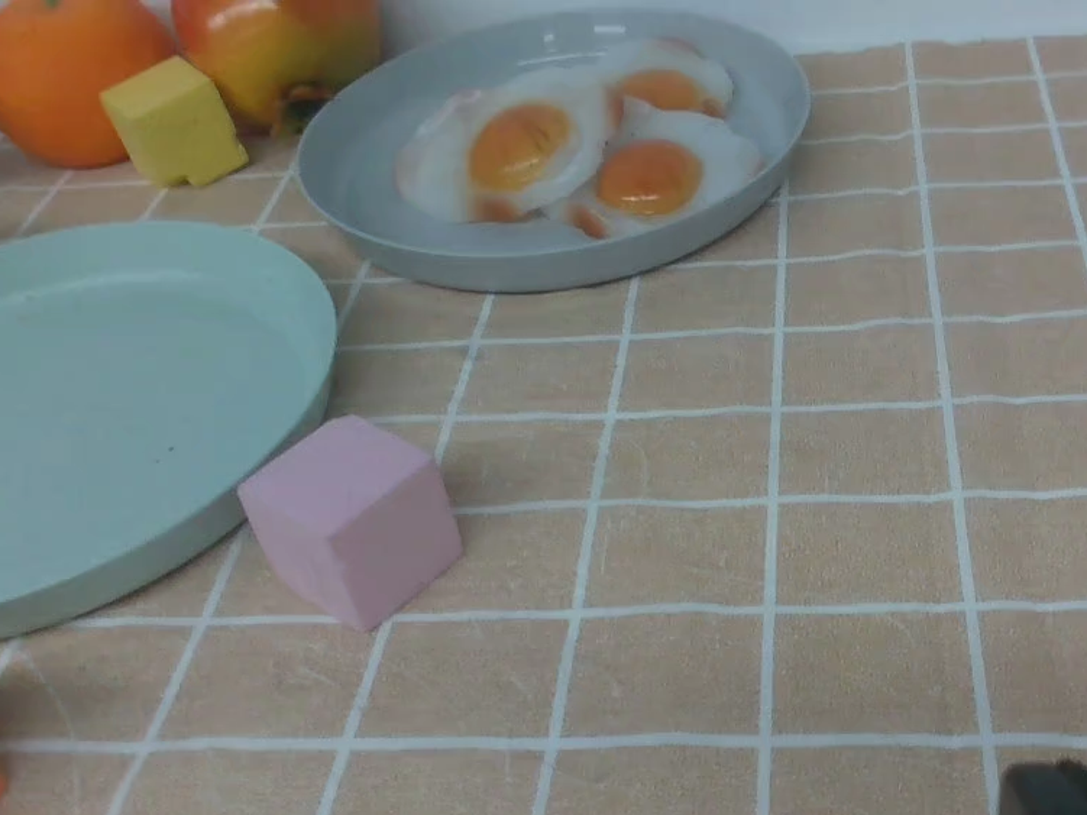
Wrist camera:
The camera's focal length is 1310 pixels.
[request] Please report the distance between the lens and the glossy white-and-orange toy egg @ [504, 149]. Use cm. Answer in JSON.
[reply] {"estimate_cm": 46.9}
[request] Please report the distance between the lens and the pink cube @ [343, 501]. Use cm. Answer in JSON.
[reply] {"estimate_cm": 31.1}
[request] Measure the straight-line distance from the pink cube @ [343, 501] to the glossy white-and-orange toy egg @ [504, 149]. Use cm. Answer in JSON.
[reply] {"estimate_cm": 20.6}
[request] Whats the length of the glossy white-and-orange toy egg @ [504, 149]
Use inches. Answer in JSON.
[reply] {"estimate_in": 3.5}
